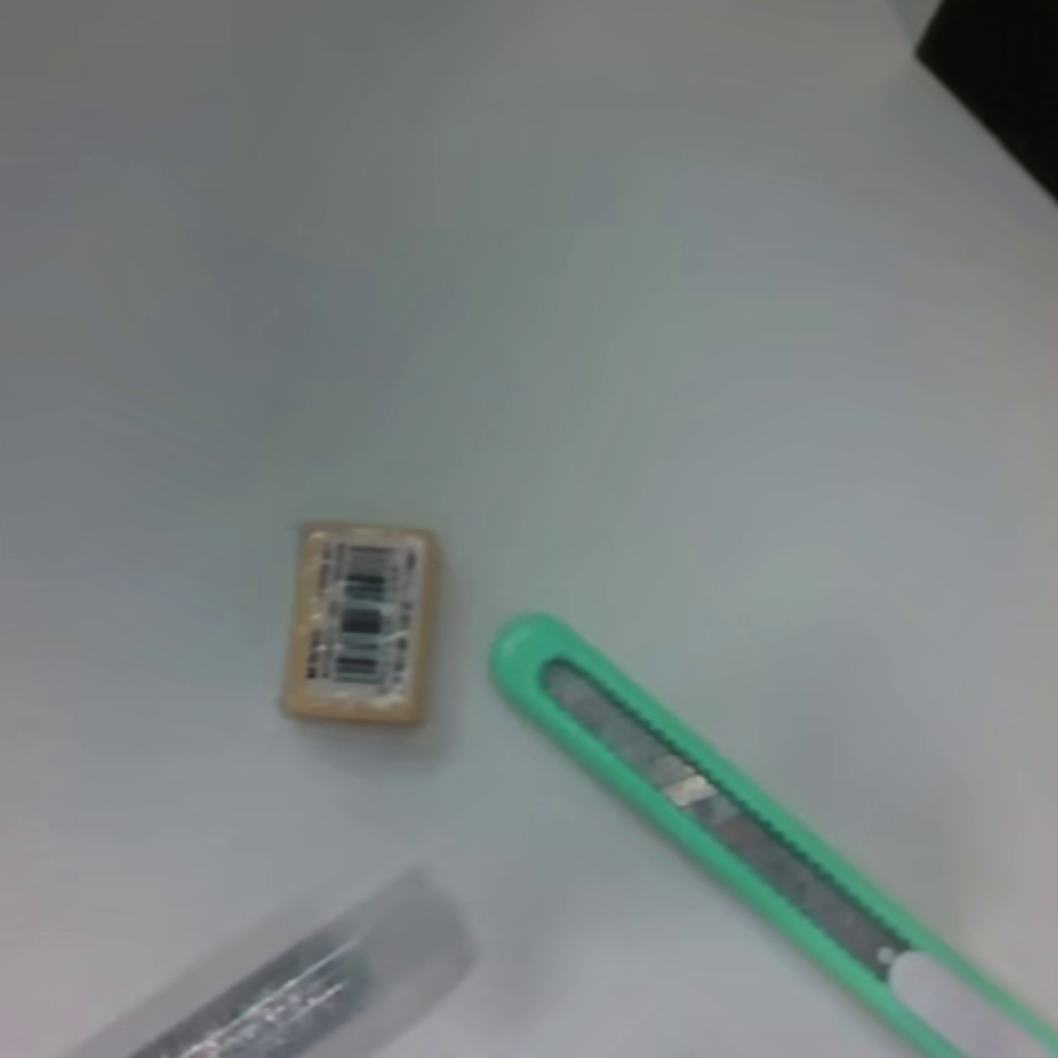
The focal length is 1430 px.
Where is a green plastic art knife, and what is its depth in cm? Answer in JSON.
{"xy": [634, 745], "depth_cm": 23.2}
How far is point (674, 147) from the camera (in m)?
0.263
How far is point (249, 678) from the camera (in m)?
0.238
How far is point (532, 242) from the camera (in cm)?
25.7
